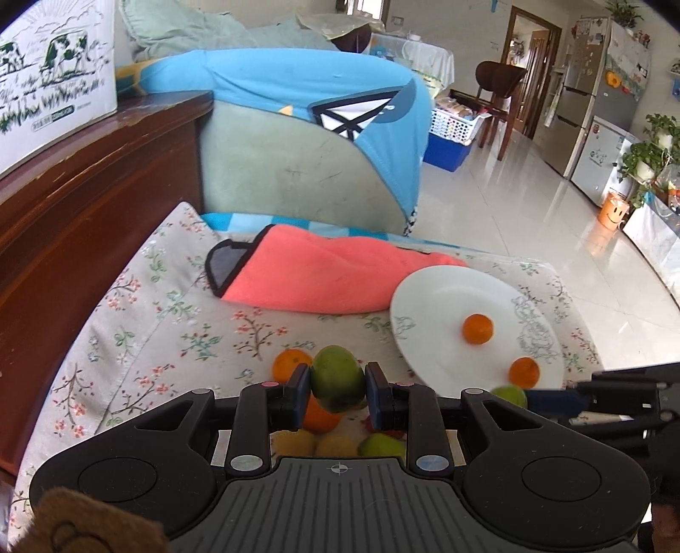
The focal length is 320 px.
the flowered cloth at (170, 315) observed depth (cm):
28.8
closest to lens, the pink towel at (323, 277) or the green fruit at (337, 384):
green fruit
sensor-to-white plate at (425, 306) distance (cm):
32.5
range to pixel (355, 309) (cm):
31.6
depth at pixel (405, 38) (cm):
175.9
farther object (pixel (415, 170) | pixel (318, 253)):
pixel (415, 170)
est. distance the pink towel at (323, 277) to the green fruit at (337, 384) (cm):
18.9
spatial distance pixel (415, 170) to the flowered cloth at (170, 315) (cm):
34.8
